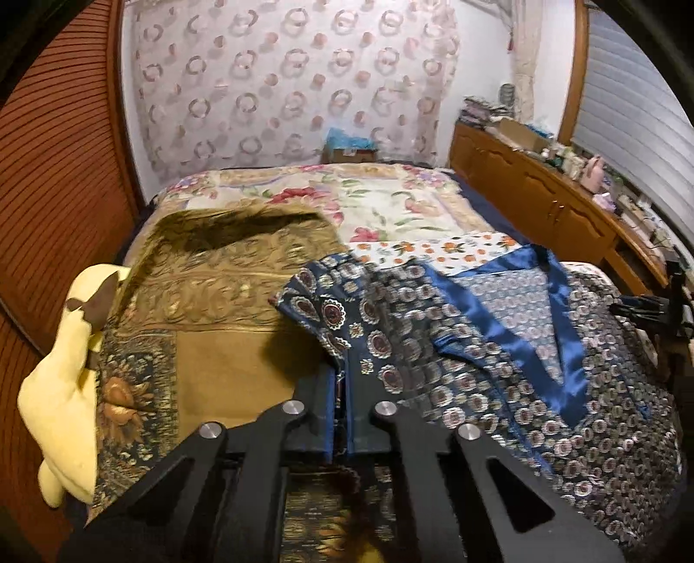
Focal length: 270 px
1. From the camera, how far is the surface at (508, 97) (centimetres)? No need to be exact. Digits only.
135
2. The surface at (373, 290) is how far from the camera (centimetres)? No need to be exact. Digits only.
15
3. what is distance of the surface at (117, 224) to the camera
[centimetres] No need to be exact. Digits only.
66
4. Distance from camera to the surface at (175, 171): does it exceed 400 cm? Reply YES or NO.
NO
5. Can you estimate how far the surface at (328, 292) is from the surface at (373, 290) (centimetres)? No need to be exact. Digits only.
3
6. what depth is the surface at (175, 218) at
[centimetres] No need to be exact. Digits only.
15
